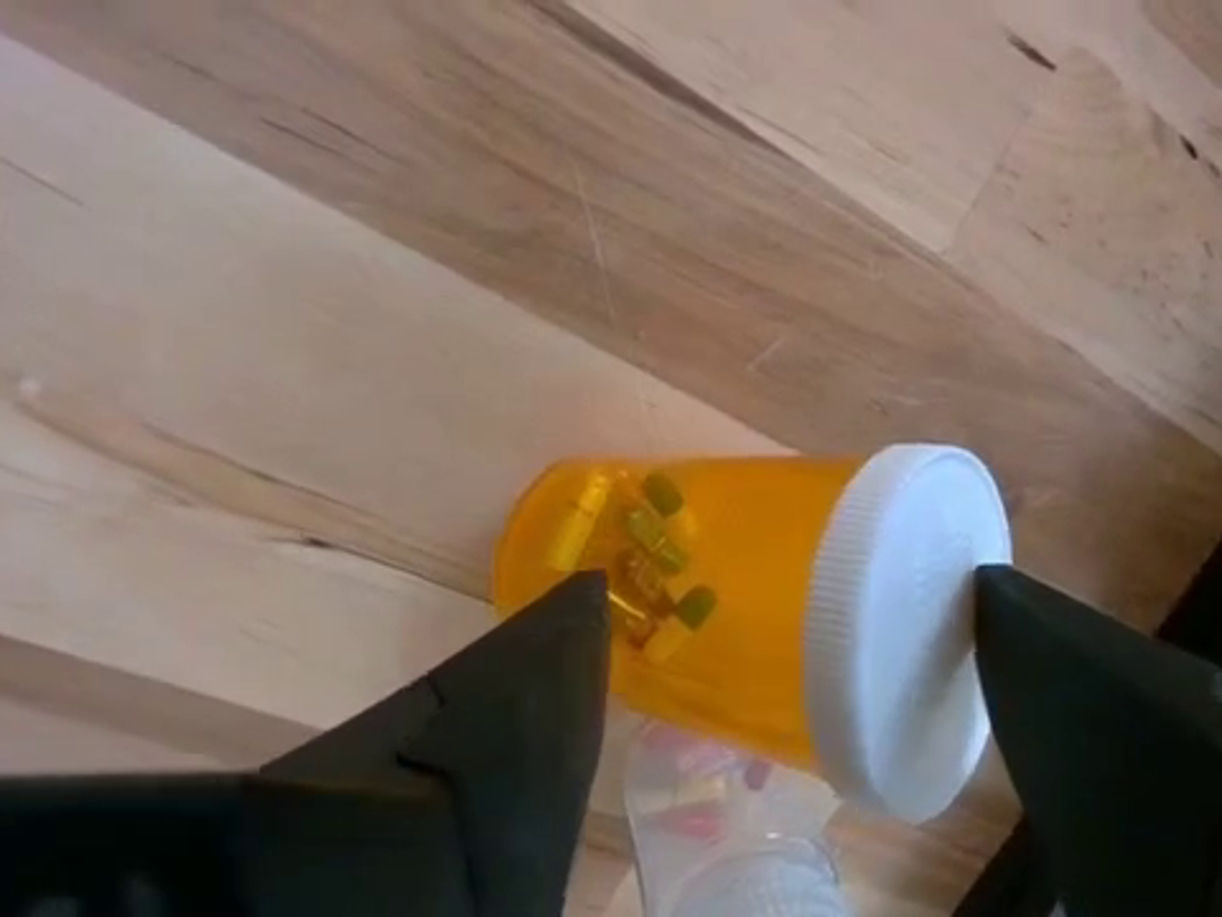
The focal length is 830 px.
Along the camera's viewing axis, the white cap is four inches out.
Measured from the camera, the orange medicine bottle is four inches away.
